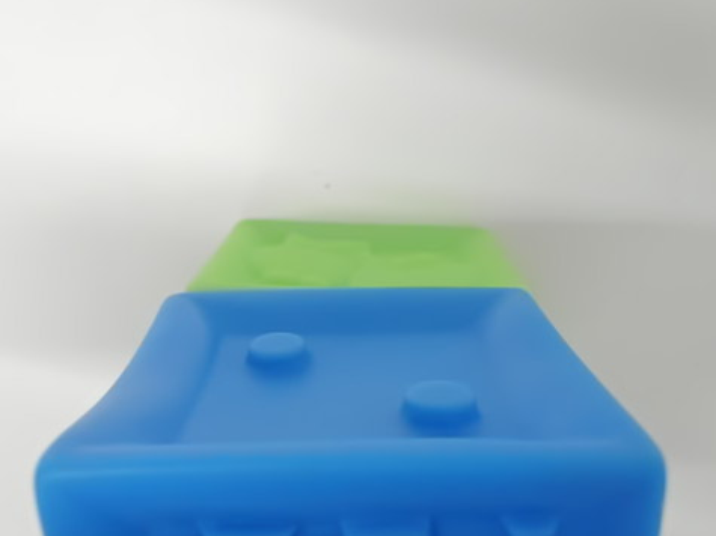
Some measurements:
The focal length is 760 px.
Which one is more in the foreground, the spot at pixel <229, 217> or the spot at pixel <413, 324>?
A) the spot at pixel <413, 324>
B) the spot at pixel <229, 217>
A)

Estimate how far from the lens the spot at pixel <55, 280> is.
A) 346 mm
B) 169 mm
B)

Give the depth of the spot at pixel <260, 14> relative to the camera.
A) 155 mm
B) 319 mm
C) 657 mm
A)

